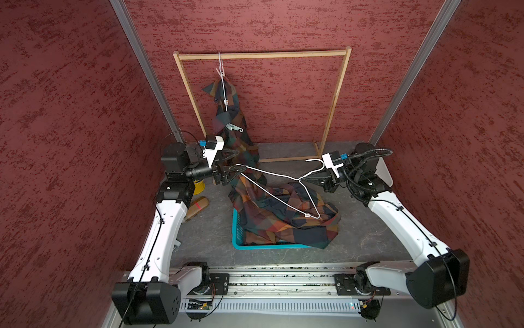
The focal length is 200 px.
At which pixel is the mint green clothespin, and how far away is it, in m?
(230, 126), 0.701 m
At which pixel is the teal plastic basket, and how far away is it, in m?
(238, 234), 0.809 m
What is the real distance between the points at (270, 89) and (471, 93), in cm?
75.1
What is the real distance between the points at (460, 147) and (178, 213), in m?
0.937
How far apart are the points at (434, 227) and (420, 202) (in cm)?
11.3
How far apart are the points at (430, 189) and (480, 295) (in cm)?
36.5
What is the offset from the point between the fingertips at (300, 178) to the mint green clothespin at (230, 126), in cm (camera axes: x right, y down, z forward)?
-23.4, -17.6, 8.3
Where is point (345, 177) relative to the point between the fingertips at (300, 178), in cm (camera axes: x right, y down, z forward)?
13.5, -0.5, -1.7
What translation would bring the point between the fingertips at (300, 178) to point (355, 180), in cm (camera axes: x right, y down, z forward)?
15.5, 0.2, -3.9
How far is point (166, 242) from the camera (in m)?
0.434
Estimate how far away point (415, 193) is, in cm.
89.9
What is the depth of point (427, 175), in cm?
83.9
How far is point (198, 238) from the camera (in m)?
0.866
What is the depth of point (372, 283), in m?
0.631
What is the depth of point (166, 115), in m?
1.072
